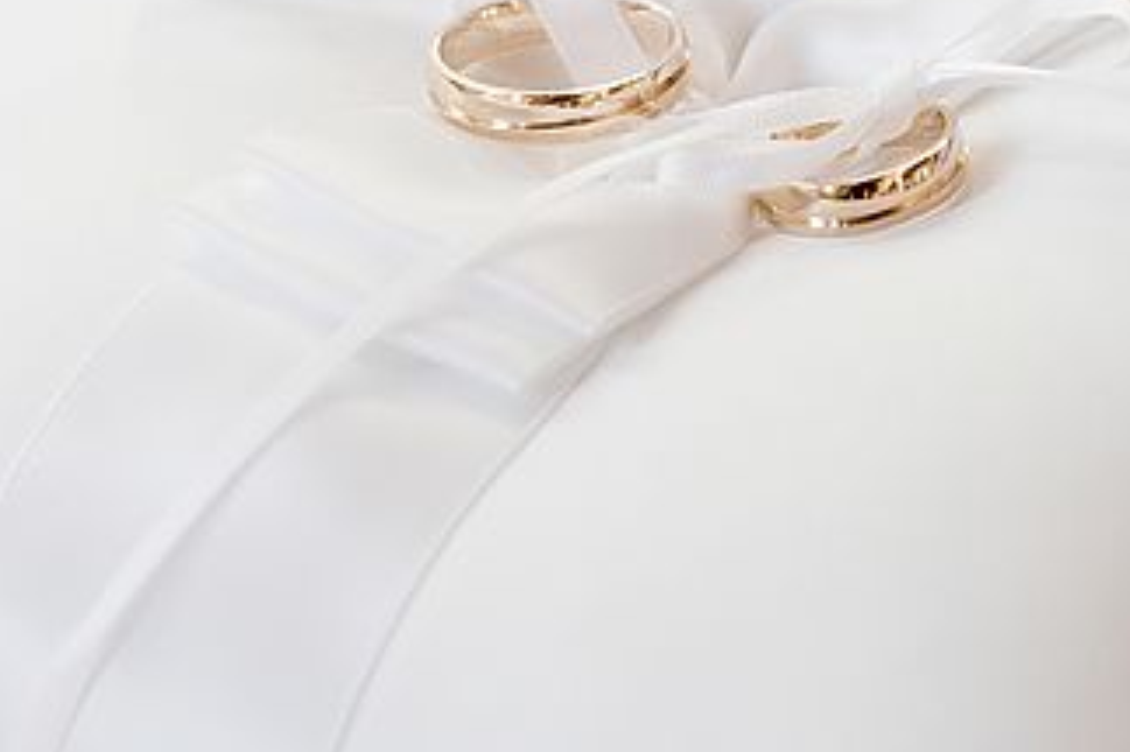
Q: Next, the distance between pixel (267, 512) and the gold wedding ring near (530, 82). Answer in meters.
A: About 0.056 meters.
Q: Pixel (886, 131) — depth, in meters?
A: About 0.459 meters.
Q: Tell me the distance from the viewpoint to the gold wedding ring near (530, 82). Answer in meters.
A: About 0.476 meters.
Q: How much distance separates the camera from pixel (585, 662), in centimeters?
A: About 42.5 centimeters.
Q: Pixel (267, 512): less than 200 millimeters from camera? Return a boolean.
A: False
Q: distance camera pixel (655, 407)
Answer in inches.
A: About 17.3 inches.
